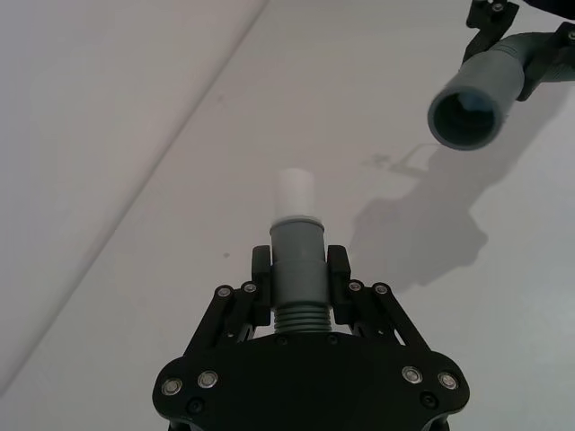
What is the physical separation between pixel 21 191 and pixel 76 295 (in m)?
0.126

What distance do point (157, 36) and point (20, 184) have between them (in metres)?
0.279

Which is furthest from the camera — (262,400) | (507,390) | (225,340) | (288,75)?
(288,75)

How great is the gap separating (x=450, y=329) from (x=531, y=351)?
47mm

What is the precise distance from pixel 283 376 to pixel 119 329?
0.981ft

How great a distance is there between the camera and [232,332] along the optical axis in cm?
12.8

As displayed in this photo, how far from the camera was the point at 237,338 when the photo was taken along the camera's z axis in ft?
0.409

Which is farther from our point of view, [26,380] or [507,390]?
[26,380]

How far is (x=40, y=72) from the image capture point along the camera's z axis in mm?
341

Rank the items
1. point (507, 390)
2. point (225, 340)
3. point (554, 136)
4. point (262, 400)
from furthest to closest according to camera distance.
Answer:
1. point (554, 136)
2. point (507, 390)
3. point (225, 340)
4. point (262, 400)

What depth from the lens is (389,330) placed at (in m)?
0.130

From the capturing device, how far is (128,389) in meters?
0.298

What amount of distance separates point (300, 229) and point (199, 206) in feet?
0.925

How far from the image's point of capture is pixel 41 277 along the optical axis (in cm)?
36.7

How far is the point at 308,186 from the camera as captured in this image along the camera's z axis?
17.5 centimetres

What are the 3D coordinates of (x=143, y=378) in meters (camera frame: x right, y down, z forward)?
(-0.123, 0.139, 0.301)

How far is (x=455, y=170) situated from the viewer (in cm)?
32.1

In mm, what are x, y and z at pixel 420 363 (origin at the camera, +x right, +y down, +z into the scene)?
(40, 44, 105)

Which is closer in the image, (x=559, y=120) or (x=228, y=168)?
(x=559, y=120)

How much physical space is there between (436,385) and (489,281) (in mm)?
190

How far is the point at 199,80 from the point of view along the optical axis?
0.568 metres

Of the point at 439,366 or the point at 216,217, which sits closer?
the point at 439,366

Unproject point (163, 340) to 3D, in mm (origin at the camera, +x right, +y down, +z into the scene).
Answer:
(-111, 112, 319)
